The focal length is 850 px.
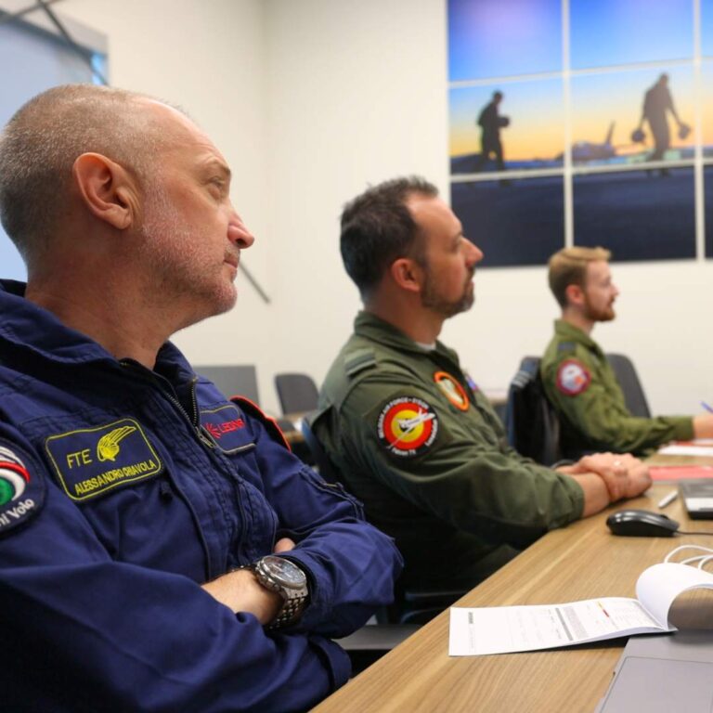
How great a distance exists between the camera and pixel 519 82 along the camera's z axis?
5.37m

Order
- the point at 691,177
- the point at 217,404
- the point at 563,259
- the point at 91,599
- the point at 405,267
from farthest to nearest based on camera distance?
the point at 691,177
the point at 563,259
the point at 405,267
the point at 217,404
the point at 91,599

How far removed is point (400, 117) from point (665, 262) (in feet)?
6.36

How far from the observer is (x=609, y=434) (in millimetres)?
3027

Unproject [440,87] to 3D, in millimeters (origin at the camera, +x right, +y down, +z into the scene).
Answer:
(547, -1750, 5512)

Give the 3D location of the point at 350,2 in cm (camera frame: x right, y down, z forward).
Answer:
(-4, -235, 561)

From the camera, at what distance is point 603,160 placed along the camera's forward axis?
17.1 feet

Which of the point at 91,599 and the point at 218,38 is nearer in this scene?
the point at 91,599

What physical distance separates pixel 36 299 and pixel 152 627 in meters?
0.47

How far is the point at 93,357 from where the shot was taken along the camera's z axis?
0.97 meters

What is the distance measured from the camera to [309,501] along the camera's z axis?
1.27m

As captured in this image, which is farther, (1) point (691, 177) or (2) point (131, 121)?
(1) point (691, 177)

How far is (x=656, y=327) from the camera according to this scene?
16.8 ft

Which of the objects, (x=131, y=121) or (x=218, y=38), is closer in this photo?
(x=131, y=121)

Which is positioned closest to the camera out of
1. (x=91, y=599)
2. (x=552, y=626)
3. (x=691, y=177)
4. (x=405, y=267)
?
(x=91, y=599)

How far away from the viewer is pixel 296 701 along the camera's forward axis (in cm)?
95

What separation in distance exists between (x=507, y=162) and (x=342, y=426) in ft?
13.2

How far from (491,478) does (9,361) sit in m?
0.95

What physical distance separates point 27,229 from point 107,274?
12 cm

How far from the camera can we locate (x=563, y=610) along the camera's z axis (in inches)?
39.8

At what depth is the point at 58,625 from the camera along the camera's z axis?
0.77m

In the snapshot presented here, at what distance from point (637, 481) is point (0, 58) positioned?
3.13 m

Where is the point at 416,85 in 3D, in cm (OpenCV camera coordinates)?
(39, -178, 557)
